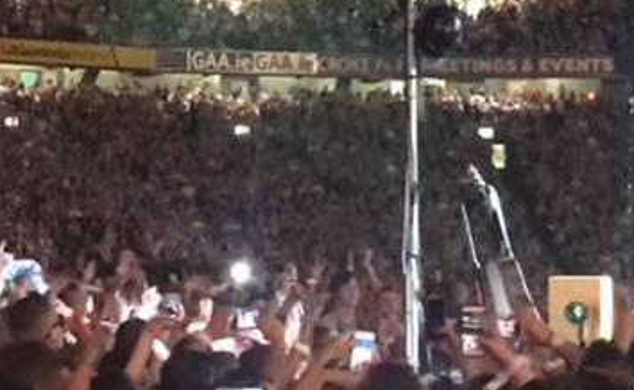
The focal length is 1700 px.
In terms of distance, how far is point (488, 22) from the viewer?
1500 inches

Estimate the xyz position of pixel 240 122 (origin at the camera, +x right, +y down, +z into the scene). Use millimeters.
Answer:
(-1569, -1495, 35052)

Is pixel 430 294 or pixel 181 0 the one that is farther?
pixel 181 0

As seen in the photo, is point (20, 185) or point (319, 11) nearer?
point (20, 185)

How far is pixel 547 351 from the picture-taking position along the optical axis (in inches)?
286

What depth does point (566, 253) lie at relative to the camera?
3075cm

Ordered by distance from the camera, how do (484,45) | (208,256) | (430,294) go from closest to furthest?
(430,294), (208,256), (484,45)

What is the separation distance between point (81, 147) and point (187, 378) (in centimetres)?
2764

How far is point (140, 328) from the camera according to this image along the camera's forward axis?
21.7 ft

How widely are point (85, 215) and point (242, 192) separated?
3.36 m

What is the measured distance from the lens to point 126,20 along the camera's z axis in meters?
37.6

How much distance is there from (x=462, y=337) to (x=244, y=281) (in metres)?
14.2

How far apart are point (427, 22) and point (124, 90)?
25678 mm

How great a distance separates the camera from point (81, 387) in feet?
16.7

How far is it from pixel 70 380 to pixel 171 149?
28.9 m

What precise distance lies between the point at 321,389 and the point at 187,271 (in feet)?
64.2

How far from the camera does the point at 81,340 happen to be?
734 cm

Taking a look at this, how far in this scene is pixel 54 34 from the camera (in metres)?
36.4

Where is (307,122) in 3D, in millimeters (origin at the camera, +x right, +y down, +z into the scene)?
(-202, -1491, 34954)

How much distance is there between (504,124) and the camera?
35.0m

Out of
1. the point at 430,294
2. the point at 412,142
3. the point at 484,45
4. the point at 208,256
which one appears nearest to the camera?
the point at 412,142

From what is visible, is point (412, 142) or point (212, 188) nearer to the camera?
point (412, 142)

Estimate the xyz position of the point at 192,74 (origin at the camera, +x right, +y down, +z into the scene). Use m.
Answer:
(-2.88, -2.80, 39.32)
